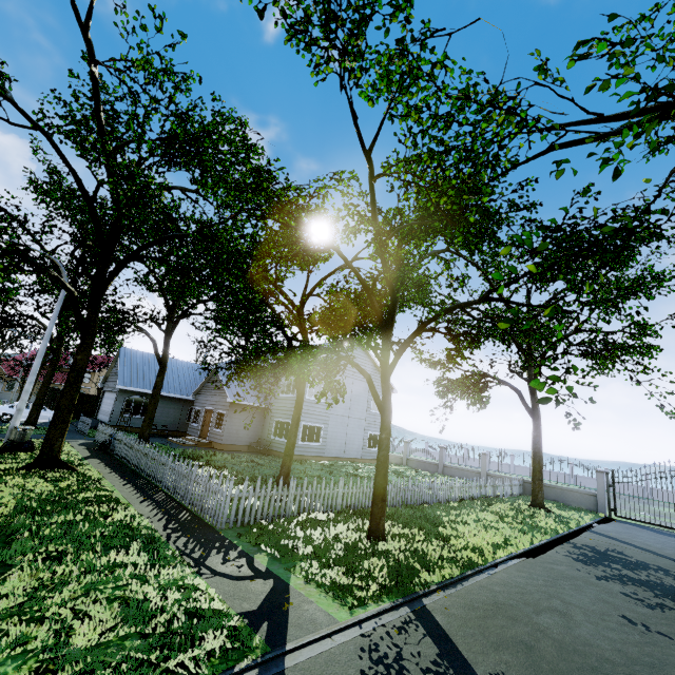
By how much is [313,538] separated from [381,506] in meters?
1.90

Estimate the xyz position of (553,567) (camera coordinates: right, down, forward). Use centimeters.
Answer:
(572, 611, 895)

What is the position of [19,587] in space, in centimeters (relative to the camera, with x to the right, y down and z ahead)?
(-439, 346, 466)

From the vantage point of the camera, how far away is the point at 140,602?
4.63m

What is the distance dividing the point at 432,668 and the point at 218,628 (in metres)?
2.81

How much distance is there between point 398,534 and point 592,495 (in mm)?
17363

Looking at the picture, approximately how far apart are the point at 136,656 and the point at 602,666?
631cm

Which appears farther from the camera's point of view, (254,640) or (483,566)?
(483,566)

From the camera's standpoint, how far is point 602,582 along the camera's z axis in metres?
8.35

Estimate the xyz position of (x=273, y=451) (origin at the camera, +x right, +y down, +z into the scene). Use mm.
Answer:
(-4413, 7915, 23344)

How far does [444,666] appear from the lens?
4.41 metres

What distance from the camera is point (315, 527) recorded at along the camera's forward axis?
890cm

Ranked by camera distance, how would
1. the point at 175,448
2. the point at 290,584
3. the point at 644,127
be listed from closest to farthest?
the point at 644,127 → the point at 290,584 → the point at 175,448

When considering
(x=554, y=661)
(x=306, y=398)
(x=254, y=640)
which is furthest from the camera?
(x=306, y=398)

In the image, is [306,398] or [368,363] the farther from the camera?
[368,363]

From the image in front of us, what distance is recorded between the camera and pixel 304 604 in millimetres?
5367

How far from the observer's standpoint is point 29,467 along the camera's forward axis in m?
11.0

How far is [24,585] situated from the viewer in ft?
16.0

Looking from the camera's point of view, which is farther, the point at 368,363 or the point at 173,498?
the point at 368,363

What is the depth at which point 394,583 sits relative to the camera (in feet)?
20.9

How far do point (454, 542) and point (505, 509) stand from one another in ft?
25.7

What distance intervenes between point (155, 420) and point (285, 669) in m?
27.6

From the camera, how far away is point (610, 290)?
11.8 m
